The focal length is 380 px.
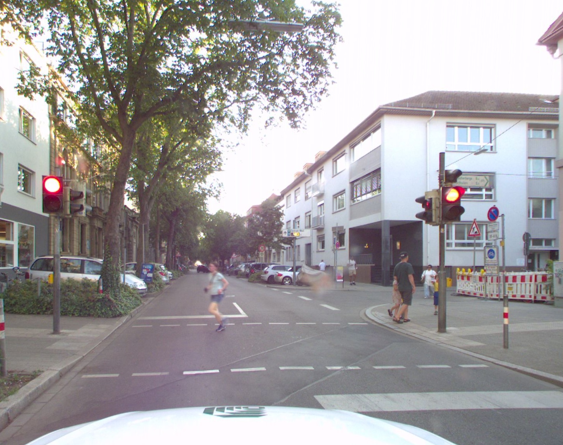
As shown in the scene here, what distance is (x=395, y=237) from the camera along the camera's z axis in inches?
1102

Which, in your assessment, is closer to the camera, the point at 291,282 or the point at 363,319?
the point at 363,319

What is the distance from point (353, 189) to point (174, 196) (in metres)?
13.9

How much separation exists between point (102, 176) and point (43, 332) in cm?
543

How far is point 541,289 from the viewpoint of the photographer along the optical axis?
14.3 meters

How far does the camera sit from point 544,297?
46.4ft

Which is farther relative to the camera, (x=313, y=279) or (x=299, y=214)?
(x=299, y=214)

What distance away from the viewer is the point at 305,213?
41.3 m

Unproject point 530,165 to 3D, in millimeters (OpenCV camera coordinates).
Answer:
(15332, -3340, 26764)

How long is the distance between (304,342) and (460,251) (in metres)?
20.9

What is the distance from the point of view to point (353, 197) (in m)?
29.3

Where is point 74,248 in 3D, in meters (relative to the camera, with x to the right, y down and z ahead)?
(-14.03, 1.66, 23.74)

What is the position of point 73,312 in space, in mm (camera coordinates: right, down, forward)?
(-5571, 2348, 9206)

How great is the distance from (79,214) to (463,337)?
8.36 metres

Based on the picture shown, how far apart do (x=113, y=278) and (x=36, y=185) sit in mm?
11851

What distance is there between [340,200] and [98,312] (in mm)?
25484

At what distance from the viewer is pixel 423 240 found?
24.8m

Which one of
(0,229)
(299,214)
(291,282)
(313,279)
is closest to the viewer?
(0,229)

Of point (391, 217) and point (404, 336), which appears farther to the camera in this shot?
point (391, 217)

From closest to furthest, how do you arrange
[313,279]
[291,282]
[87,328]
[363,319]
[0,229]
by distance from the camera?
[87,328], [363,319], [0,229], [313,279], [291,282]

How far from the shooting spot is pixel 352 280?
25023 mm

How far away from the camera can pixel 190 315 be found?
10.3 meters

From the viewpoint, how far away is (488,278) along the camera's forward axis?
54.4 feet
